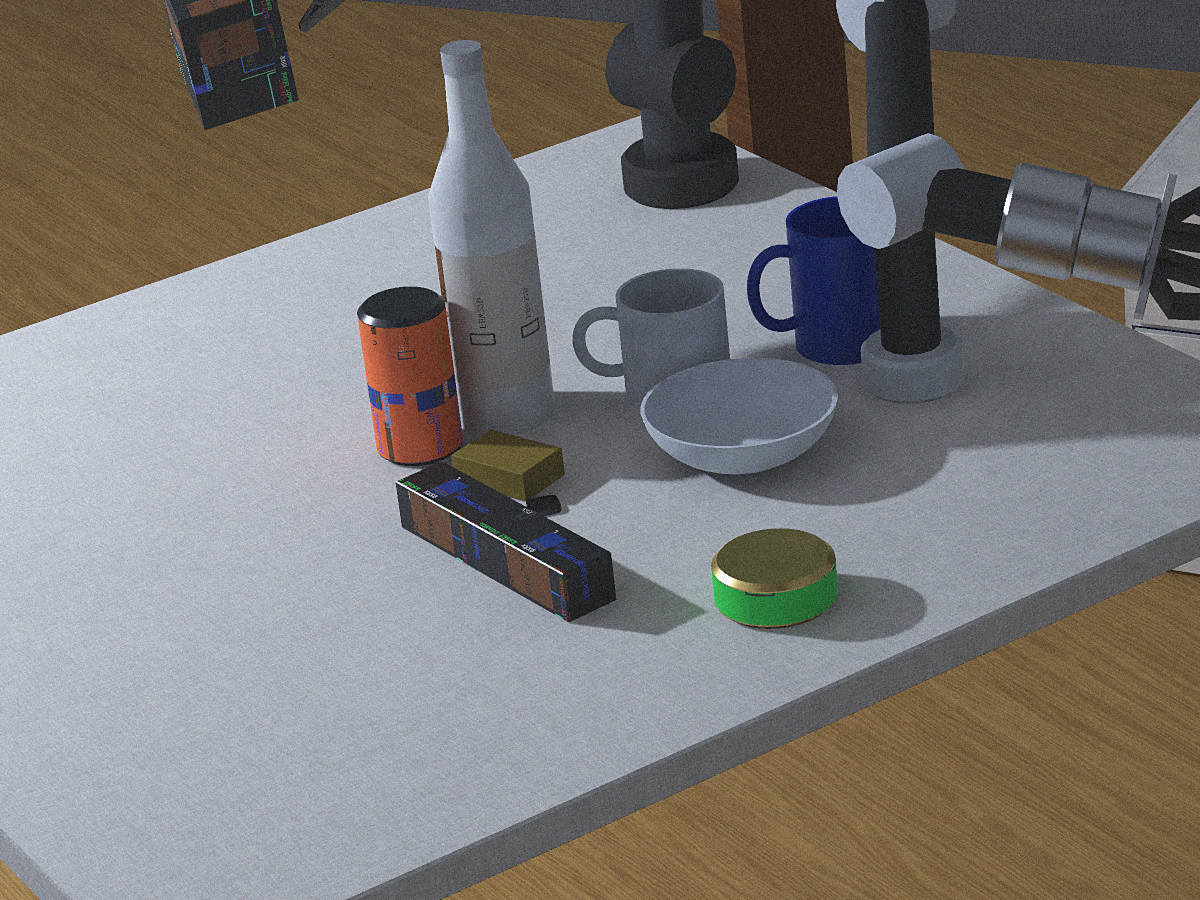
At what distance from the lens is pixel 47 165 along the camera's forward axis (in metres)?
5.70

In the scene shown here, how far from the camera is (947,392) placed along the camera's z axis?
264.9 cm

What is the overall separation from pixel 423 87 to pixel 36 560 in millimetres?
3348

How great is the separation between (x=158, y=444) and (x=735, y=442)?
0.45 m

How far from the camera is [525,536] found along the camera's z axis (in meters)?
2.44

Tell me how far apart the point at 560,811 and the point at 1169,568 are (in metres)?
0.51

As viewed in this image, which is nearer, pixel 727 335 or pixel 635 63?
pixel 727 335

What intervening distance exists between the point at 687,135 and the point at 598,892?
3.332 ft

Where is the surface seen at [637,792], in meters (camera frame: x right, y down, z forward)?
(0.024, 0.218, 2.237)

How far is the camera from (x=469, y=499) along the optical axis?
249.9 cm

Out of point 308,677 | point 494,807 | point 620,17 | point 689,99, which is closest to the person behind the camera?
point 494,807

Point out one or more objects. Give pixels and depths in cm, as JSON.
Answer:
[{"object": "mug", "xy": [823, 285], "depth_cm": 269.2}, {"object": "box", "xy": [506, 541], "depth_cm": 243.8}]

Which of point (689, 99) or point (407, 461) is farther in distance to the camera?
point (689, 99)

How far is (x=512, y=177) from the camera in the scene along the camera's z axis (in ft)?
8.52

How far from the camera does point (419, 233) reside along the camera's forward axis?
302.9cm

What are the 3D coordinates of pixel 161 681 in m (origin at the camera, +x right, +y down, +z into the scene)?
(-0.299, 0.158, 2.392)

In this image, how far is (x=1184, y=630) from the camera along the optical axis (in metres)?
4.06

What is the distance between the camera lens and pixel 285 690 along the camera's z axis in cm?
236.5
